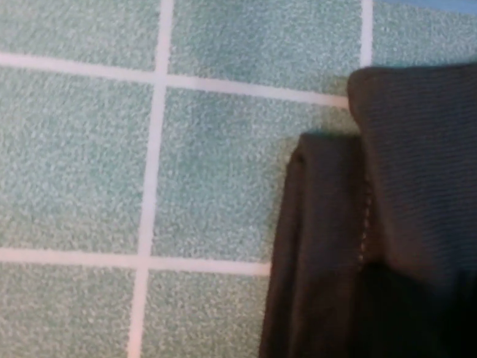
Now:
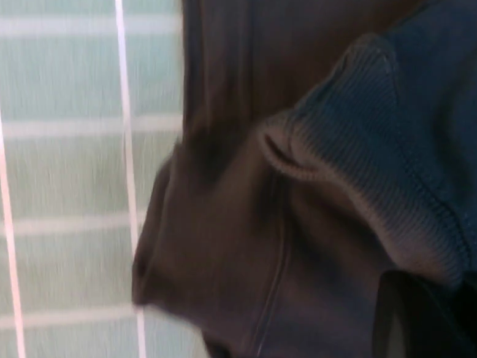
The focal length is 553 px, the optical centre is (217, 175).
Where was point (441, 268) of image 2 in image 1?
on the gripper
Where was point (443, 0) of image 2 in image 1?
out of view
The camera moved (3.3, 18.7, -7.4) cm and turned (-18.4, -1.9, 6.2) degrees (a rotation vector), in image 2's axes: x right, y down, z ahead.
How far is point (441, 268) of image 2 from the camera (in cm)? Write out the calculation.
Same point in image 1: it moves with the camera, so can't triangulate
Estimated depth ≈ 11.0 cm
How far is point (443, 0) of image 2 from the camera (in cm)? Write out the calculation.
Same point in image 1: out of view, so can't triangulate
Estimated depth ≈ 22.0 cm
